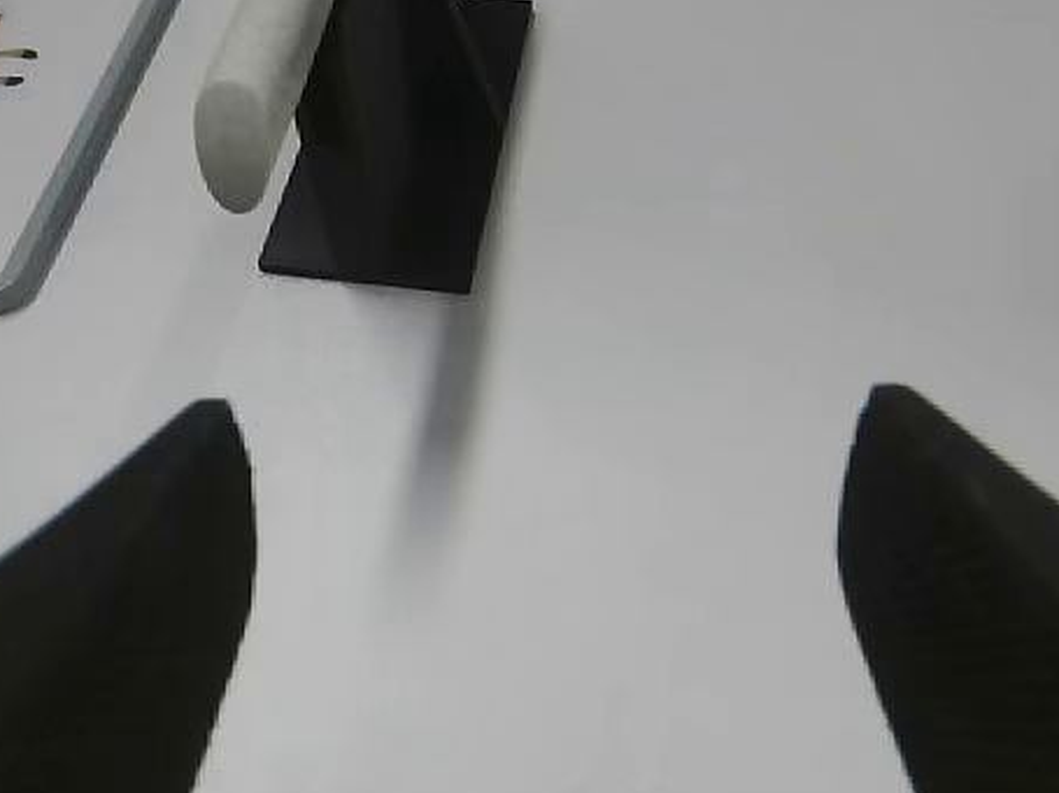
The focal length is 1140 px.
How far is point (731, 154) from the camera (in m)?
0.450
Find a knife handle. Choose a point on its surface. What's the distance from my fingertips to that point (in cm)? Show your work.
Where the fingertips would meet: pixel (554, 483), depth: about 12.1 cm
Knife handle: pixel (264, 61), depth: about 27.2 cm
Ahead = object depth - fingertip depth = 27.2 - 12.1 = 15.1 cm
Right of the fingertips: about -7.0 cm
Down from the fingertips: about -6.9 cm
Distance = sqrt(ahead^2 + right^2 + down^2) = sqrt(15.1^2 + (-7.0)^2 + (-6.9)^2) = 18.0 cm
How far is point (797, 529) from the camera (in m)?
0.358
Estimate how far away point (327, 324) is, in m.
0.402
